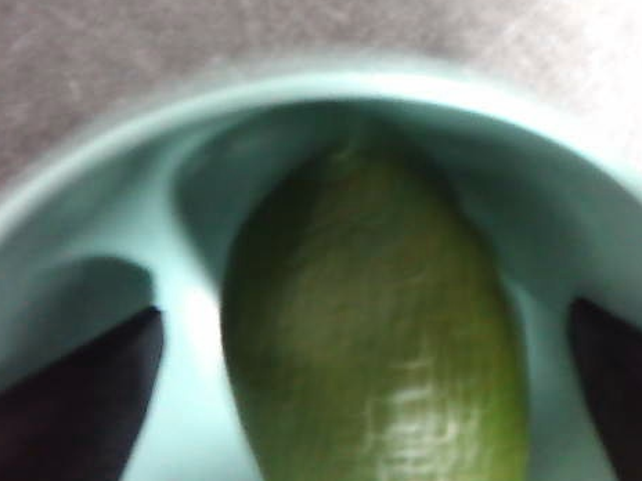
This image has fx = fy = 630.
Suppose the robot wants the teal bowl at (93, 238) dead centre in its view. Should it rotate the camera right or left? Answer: left
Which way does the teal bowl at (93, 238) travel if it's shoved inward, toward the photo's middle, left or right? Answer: right
